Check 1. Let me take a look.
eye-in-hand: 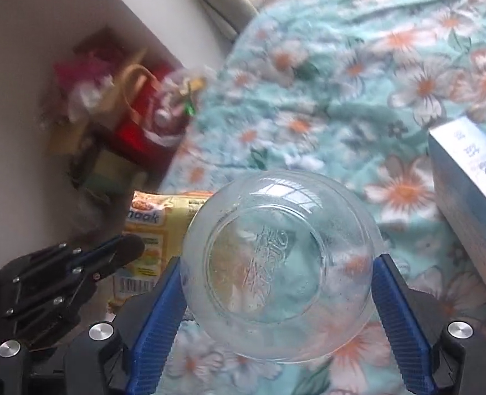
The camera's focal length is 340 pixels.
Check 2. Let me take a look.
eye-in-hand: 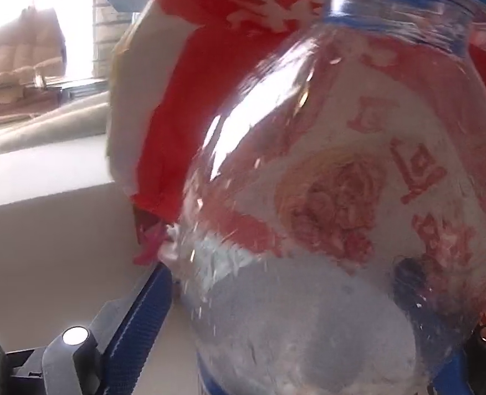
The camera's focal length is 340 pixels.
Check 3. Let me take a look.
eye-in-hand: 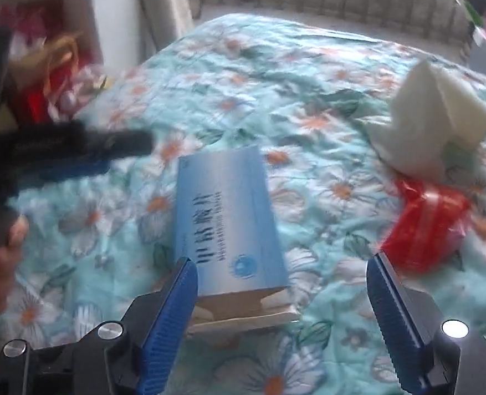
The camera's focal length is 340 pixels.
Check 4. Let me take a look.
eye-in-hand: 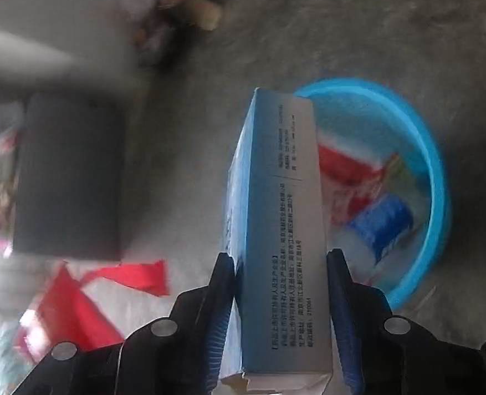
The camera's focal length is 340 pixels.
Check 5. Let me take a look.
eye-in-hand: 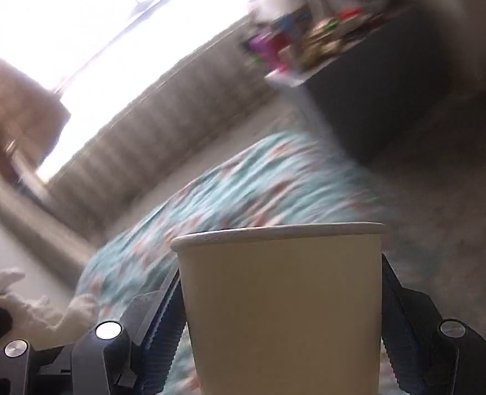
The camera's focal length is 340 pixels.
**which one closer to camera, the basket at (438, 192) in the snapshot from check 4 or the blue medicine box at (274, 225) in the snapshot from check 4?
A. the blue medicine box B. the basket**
A

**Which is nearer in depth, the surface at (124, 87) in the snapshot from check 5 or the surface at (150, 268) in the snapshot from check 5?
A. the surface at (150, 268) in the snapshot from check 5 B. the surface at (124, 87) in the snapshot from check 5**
A

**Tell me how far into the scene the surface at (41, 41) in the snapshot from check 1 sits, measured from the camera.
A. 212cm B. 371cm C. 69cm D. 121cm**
D

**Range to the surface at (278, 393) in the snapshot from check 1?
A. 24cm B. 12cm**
A

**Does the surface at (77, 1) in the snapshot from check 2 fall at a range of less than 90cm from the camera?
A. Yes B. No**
B

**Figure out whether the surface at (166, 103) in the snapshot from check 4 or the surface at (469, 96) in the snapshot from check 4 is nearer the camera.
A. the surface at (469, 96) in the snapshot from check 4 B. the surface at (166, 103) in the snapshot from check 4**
A

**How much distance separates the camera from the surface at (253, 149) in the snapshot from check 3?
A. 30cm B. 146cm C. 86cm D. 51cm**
A

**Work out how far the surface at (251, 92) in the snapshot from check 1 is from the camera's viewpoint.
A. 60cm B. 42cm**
B

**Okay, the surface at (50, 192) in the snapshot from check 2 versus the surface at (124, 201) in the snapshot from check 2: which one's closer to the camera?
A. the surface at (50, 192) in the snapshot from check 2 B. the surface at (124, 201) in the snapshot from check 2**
A

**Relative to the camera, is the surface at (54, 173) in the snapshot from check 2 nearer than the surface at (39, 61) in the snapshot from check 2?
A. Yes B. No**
A

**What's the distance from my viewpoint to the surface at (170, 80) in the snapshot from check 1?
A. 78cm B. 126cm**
B

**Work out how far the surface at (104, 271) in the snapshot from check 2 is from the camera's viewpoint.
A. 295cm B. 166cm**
B

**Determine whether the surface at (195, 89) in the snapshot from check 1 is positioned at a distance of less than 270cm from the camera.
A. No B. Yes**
B

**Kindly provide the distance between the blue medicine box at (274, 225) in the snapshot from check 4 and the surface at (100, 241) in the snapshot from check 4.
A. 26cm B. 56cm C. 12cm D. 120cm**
D

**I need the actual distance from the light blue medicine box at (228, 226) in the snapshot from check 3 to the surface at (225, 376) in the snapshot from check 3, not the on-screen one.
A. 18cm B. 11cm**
B

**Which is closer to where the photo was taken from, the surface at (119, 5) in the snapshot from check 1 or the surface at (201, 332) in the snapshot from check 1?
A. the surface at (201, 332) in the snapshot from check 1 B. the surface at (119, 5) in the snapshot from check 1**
A

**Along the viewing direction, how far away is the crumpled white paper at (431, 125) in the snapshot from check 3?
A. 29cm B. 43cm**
A

